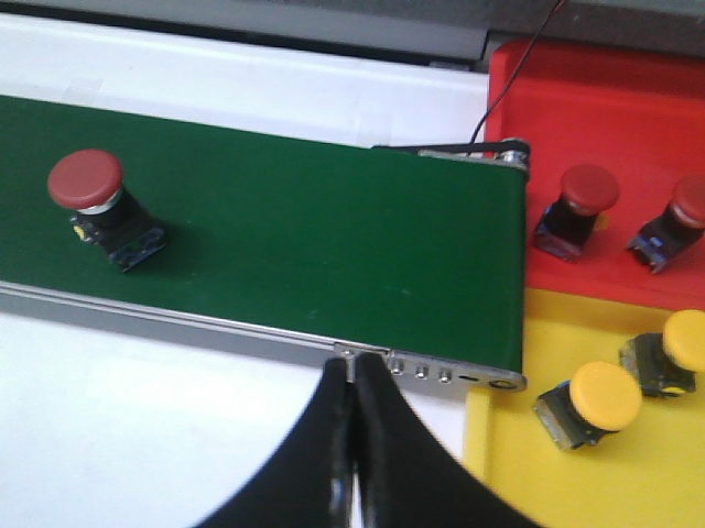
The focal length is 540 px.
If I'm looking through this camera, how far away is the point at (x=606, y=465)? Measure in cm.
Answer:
34.4 cm.
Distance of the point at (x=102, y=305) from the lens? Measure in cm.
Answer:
34.3 cm.
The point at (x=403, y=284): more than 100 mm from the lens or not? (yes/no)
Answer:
Yes.
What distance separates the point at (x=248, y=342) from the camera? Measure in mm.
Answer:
386 mm.
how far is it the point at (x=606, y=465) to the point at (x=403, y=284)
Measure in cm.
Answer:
17.3 cm.
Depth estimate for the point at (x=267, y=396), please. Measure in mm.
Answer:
376 mm.
